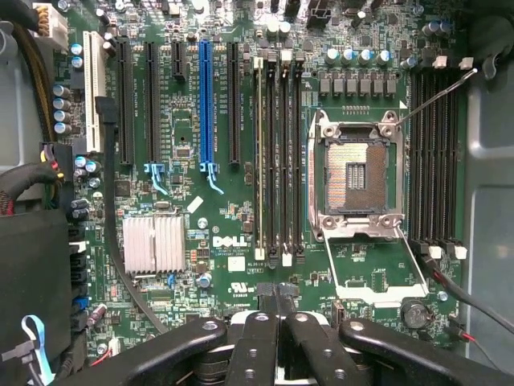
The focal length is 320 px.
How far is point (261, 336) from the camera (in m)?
0.095
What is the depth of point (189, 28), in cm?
24.1
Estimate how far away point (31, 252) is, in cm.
18.3
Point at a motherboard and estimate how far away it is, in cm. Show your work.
Pixel: (271, 166)
Endpoints: (76, 179), (463, 179)
Span in the image = 463 − 76 = 387 px
Physical span ≈ 30.8 cm
Distance from the camera = focal length × physical span ÷ span in the image = 320 × 30.8 ÷ 387 = 25.5 cm
